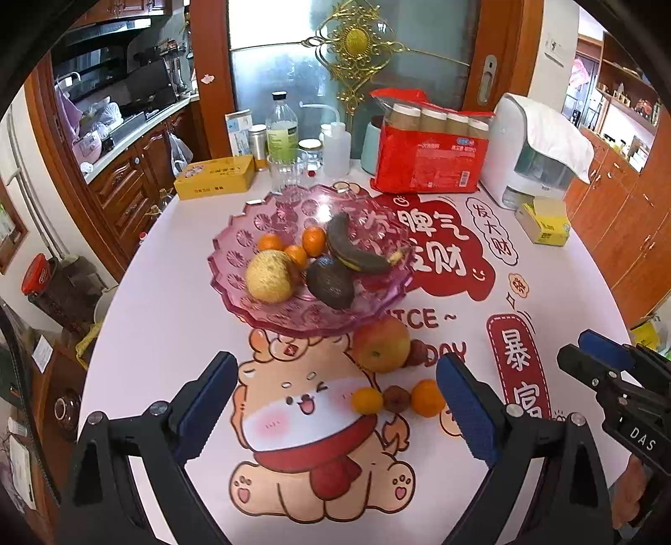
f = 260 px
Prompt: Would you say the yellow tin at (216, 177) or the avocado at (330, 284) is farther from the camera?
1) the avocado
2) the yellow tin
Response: 2

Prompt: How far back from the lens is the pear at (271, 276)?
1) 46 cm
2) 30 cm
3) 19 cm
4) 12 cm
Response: 2

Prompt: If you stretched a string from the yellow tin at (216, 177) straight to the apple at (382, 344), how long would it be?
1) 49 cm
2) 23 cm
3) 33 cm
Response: 1

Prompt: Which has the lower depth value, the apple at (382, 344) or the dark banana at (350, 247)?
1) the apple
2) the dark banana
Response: 1

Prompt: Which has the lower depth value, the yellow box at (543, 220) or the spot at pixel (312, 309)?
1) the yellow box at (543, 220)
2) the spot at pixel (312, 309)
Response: 2

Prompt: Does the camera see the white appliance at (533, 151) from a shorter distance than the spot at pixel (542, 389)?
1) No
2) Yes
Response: 1

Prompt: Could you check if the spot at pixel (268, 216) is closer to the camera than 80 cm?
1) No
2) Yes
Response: 2

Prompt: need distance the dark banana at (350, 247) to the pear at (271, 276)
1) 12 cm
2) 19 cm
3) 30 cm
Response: 1

